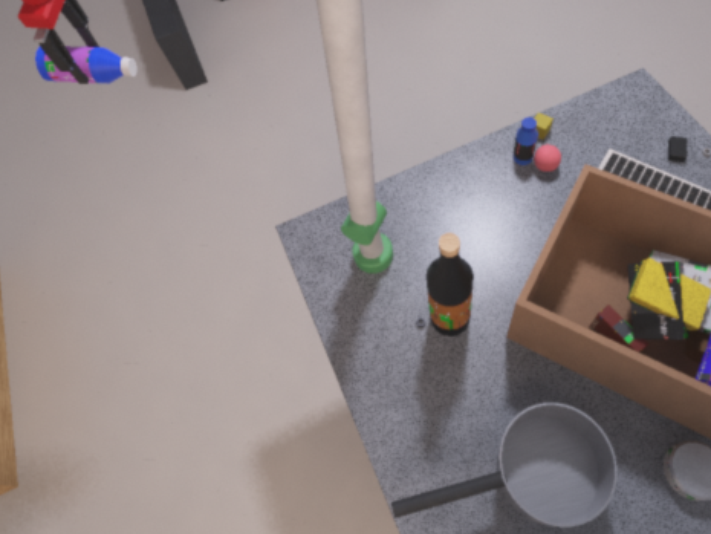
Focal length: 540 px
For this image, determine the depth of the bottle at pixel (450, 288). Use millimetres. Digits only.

814

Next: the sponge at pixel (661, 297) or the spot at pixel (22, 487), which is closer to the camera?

sponge at pixel (661, 297)

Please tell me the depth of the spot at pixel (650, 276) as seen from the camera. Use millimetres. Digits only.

833

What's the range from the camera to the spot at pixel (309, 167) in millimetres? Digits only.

2129

